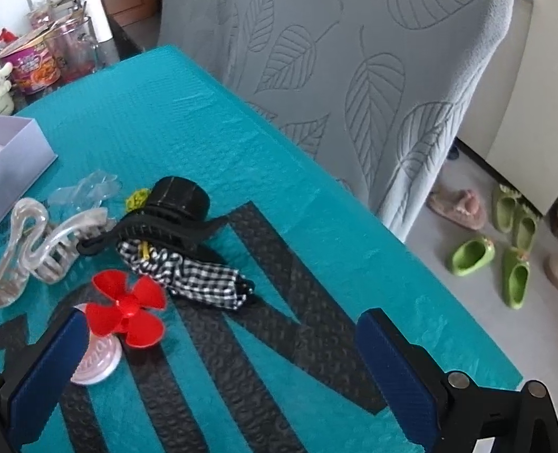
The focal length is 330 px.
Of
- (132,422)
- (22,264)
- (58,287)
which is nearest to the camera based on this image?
(132,422)

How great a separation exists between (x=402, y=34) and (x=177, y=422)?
1.322ft

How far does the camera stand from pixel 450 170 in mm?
1316

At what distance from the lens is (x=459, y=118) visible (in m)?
0.295

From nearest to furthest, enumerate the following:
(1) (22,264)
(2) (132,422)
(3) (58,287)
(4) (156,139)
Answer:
(2) (132,422)
(1) (22,264)
(3) (58,287)
(4) (156,139)

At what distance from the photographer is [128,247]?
193 mm

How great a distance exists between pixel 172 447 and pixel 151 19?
162.61 inches

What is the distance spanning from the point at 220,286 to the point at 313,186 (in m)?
0.108

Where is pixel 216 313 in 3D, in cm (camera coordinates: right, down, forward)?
(-3.8, 5.4, 19.4)

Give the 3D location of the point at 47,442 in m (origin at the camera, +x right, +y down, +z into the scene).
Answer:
(-0.136, 0.141, 0.131)

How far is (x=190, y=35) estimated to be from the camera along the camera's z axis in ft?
2.323

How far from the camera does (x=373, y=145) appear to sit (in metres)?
0.370

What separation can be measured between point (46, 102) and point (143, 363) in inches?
17.02

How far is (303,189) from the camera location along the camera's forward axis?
9.66 inches

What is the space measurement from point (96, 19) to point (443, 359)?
817mm

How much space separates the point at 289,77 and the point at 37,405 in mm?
464

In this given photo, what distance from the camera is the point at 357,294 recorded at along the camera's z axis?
0.625 ft

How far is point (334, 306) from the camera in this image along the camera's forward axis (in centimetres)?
18.9

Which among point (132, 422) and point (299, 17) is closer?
point (132, 422)

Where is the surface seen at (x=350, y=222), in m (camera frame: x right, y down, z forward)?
(0.050, -0.002, 0.222)

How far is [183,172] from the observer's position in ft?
0.890

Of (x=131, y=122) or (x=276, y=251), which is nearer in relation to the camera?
(x=276, y=251)

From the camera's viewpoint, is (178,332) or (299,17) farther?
(299,17)
